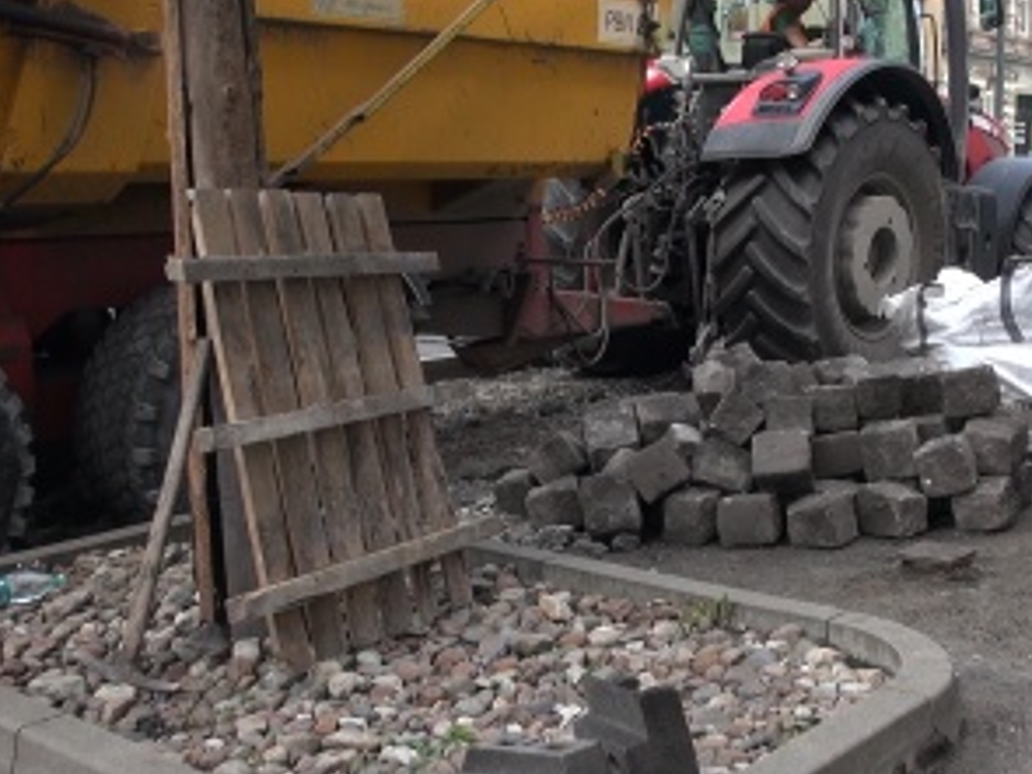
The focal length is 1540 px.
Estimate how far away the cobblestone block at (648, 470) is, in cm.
567.6
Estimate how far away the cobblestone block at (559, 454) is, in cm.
587.9
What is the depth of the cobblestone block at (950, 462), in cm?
568.8
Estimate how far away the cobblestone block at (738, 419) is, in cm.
569.1
